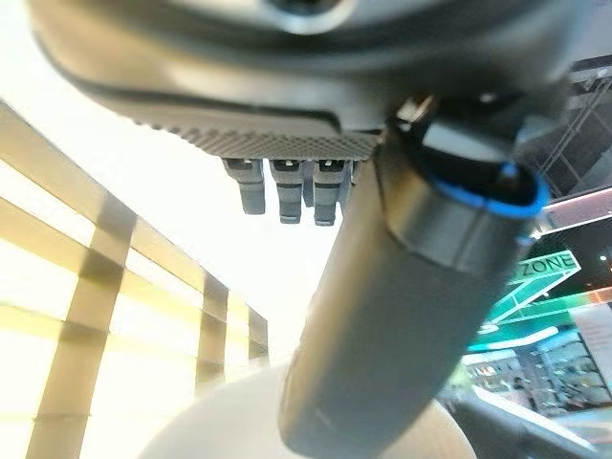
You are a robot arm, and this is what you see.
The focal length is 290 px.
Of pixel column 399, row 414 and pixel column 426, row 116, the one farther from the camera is pixel column 399, row 414.
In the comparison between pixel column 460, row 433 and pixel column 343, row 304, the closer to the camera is pixel column 343, row 304.
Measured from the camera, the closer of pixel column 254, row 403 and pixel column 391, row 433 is pixel column 391, row 433.
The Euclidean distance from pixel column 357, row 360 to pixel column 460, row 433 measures 0.133 m.
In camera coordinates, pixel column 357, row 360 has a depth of 0.063 m.
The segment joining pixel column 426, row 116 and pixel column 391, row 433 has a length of 0.075 m.
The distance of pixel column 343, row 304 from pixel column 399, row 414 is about 0.033 m.
